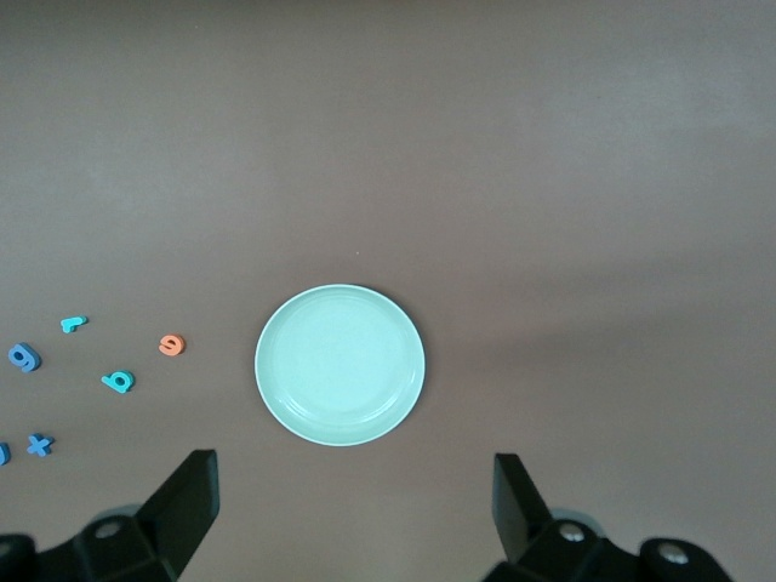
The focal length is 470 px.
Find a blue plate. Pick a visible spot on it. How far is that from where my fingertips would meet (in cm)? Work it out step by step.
Where the fingertips would meet: at (360, 463), depth: about 16.4 cm
Blue plate: at (341, 363), depth: about 56.8 cm
Ahead = object depth - fingertip depth = 56.8 - 16.4 = 40.4 cm
Right of the fingertips: about -4.9 cm
Down from the fingertips: about 2.5 cm
Straight-line distance = sqrt(ahead^2 + right^2 + down^2) = sqrt(40.4^2 + (-4.9)^2 + 2.5^2) = 40.8 cm
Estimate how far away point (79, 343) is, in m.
0.562
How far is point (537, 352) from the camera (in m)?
0.576
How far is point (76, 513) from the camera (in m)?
0.603
